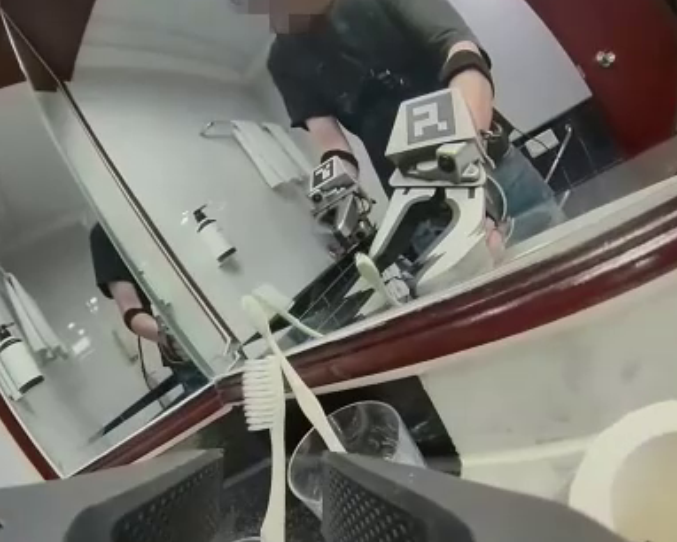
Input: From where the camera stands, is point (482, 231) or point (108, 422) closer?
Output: point (482, 231)
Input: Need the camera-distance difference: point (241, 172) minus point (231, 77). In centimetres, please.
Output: -37.8 centimetres
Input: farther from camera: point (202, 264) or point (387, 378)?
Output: point (202, 264)
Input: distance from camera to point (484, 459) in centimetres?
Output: 16.5 centimetres
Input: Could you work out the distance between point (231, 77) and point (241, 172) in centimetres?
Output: 91.7 centimetres
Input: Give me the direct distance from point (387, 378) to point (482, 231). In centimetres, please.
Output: 15.5 centimetres
